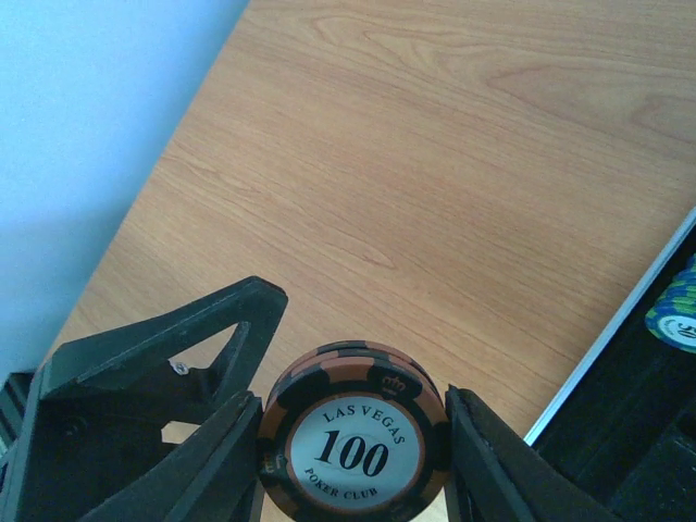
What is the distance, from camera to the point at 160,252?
1.496 feet

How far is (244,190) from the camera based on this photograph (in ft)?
1.391

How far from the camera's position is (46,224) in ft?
1.586

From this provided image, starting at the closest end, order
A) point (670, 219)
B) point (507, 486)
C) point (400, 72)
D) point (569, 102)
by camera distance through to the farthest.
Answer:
point (507, 486), point (670, 219), point (569, 102), point (400, 72)

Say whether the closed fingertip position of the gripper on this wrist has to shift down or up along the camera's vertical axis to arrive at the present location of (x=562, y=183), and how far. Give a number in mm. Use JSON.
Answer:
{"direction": "up", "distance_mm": 88}

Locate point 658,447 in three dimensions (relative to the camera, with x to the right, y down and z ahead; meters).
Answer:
(0.172, 0.104, 0.234)

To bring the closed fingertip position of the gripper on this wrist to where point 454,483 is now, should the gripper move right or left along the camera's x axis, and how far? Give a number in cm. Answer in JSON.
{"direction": "right", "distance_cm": 2.1}

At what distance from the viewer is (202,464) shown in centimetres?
6.0

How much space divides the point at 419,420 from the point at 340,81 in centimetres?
37.7

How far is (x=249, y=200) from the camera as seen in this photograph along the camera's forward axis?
41.8 centimetres

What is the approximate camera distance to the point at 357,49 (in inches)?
15.80

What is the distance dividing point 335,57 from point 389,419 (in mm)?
399

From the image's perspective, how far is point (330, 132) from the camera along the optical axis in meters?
0.394

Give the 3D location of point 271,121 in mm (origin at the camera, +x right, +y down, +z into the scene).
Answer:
(-78, -140, 428)

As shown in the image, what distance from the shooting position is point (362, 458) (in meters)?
0.085

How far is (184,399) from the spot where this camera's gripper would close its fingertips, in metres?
0.092

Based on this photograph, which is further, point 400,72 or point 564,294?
point 400,72

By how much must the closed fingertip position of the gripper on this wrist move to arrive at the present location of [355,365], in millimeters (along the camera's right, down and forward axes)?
(0, -14, -13)

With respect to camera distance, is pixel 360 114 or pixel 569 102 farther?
pixel 360 114

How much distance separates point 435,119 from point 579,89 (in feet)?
0.346

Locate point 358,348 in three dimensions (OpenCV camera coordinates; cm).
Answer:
(0.2, 1.9, 9.0)

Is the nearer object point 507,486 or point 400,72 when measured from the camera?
point 507,486

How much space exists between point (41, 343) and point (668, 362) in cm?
65.6

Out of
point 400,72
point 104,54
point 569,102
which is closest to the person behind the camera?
point 569,102

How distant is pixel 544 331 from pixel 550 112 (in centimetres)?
15.9

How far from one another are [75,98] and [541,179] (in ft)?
1.529

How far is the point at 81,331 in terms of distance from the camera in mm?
483
